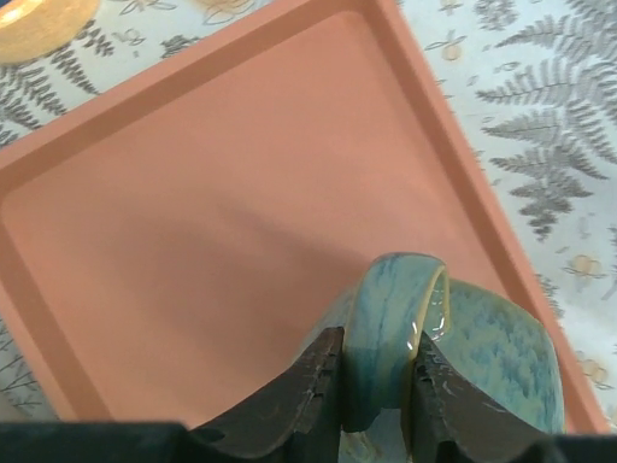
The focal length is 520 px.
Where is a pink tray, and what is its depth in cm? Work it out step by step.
Position in the image: (171, 224)
Endpoints: (58, 412), (488, 190)
Size in pixels = sqrt((488 - 58)^2 + (412 - 190)^2) = 484 px
Physical size ≈ 22.6 cm
Depth = focal length * physical size / size in pixels = 520 * 22.6 / 484 = 24.3 cm
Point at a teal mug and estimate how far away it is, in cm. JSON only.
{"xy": [406, 300], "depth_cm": 13.0}
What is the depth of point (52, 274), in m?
0.252
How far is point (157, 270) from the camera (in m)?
0.259
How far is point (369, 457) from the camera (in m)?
0.126
